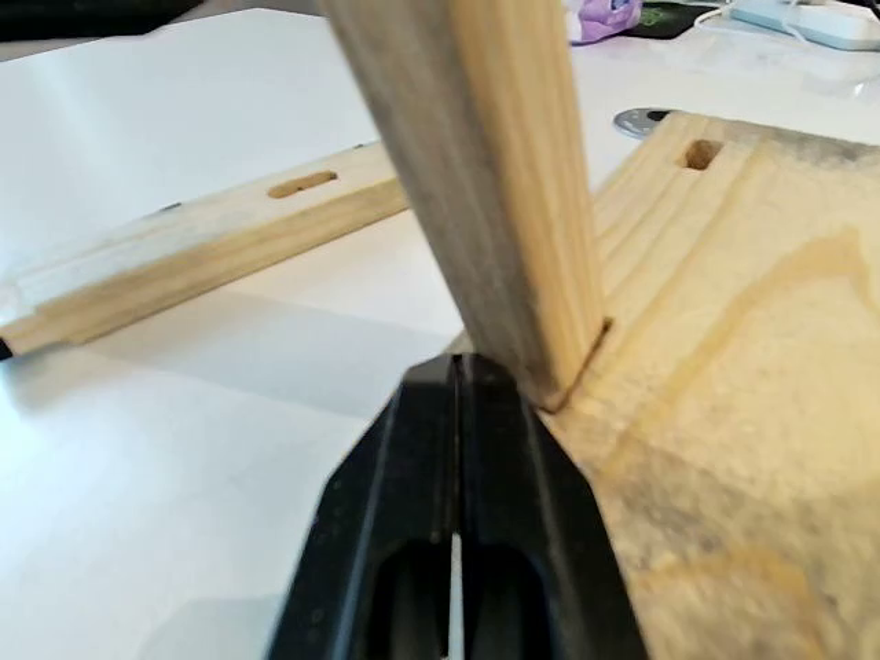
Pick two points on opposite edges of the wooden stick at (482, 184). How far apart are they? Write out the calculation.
Real size ~ 3.4 cm
Endpoints: (417, 214), (581, 141)
Apparent size = sqrt((581 - 417)**2 + (214 - 141)**2) = 180 px
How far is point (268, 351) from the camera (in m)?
0.15
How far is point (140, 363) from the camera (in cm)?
14.7
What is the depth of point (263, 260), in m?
0.17
